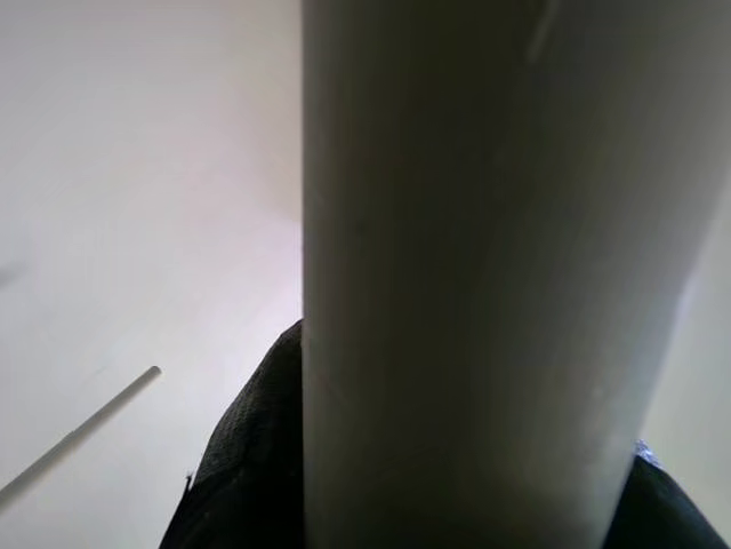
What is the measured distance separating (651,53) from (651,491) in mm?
56

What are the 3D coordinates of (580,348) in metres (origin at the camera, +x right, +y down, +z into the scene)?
(0.025, 0.009, 0.056)

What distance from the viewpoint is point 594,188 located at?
0.166ft

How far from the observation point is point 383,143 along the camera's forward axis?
52 millimetres

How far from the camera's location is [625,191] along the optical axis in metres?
0.05

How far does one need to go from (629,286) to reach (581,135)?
0.074 ft

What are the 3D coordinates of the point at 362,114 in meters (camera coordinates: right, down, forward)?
(-0.001, -0.018, 0.051)

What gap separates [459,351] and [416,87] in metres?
0.03

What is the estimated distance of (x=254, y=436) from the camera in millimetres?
62

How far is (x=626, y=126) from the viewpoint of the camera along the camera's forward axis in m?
0.05

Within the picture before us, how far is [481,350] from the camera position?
2.15 inches

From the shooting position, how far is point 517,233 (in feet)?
0.17

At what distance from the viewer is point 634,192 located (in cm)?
5.4

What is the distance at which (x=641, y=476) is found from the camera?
2.54 inches

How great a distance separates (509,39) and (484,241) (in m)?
0.02

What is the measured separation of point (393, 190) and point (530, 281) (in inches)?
0.73

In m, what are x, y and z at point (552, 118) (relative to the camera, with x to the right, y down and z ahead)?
(0.019, -0.016, 0.048)
